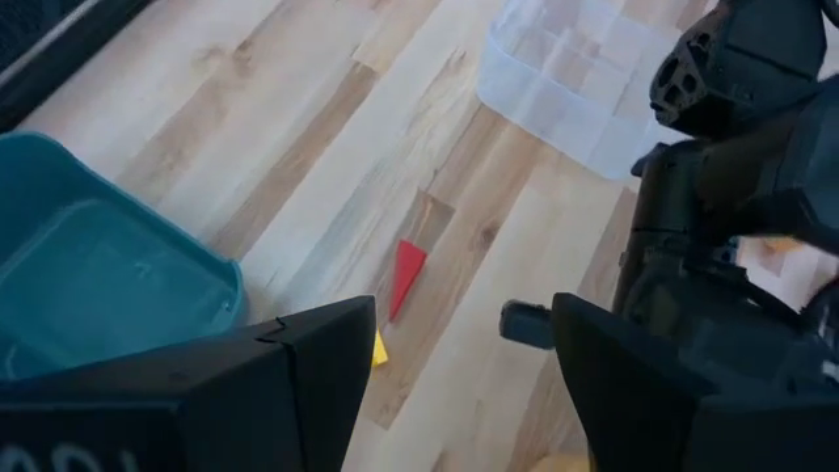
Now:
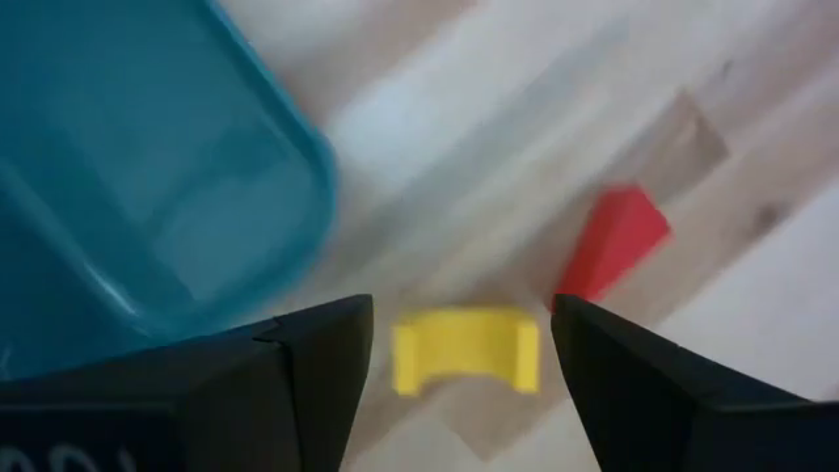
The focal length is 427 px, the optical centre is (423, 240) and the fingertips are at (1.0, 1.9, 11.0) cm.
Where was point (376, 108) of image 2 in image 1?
[263, 243]
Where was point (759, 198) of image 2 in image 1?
[480, 226]
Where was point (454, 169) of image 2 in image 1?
[313, 266]
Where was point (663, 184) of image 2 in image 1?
[427, 236]
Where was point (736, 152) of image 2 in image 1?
[457, 208]
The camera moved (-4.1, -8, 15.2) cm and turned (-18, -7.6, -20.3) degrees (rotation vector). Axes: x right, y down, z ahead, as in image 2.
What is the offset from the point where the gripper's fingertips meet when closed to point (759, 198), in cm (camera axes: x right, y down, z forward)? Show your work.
Match in image 1: (480, 226)
Lens distortion: small
Corrected for the turn = (480, 226) rotated by (18, 7.6, 20.3) degrees = (569, 120)
Shift in x = 569 - 759 = -190 px
Pixels from centre = 569 - 423 = 146 px
Depth = (focal length * move right - pixels from centre * move ahead) / shift = (427 * (-4.1) - 146 * 15.2) / (-190) = (-1750.7 - 2219.2) / (-190) = -3969.9 / (-190) = 20.9 cm
Right of the camera ≈ 16.7 cm
Down from the camera ≈ -2.1 cm
Offset = (right, down, depth) - fingertips = (16.7, -2.1, 20.9) - (1.0, 1.9, 11.0) = (15.7, -4.0, 9.9) cm
Is that point where the fingertips would close? no
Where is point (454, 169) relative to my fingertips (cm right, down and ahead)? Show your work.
Match in image 1: (313, 266)
Lens distortion: small
Corrected for the turn = (313, 266) rotated by (18, 7.6, 20.3) degrees = (389, 102)
Shift in y = 102 - 169 = -67 px
Pixels from centre = 102 - 240 = -138 px
Depth = (focal length * move down - pixels from centre * move ahead) / shift = (427 * (-8) - (-138) * 15.2) / (-67) = (-3416 - (-2097.6)) / (-67) = -1318.4 / (-67) = 19.7 cm
Right of the camera = (x - centre x) * depth / focal length = (454 - 423) * 19.7 / 427 = 1.4 cm
Down from the camera = (y - centre y) * depth / focal length = (169 - 240) * 19.7 / 427 = -3.3 cm
Offset = (right, down, depth) - fingertips = (1.4, -3.3, 19.7) - (1.0, 1.9, 11.0) = (0.4, -5.2, 8.7) cm
Is that point where the fingertips would close? no
